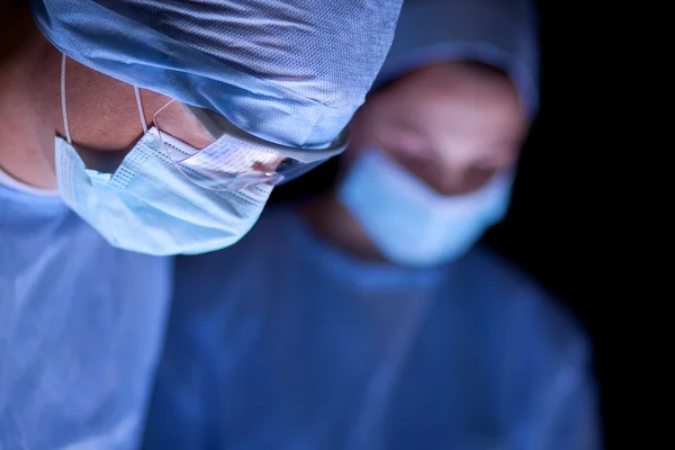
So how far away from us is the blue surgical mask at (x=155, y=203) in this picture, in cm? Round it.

68 cm

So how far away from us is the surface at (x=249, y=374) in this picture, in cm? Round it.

99 cm

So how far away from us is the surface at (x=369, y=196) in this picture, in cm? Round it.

99 cm

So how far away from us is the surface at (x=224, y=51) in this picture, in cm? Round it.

63 cm

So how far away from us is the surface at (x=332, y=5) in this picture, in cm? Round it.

64 cm

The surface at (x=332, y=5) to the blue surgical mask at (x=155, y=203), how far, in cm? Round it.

18 cm

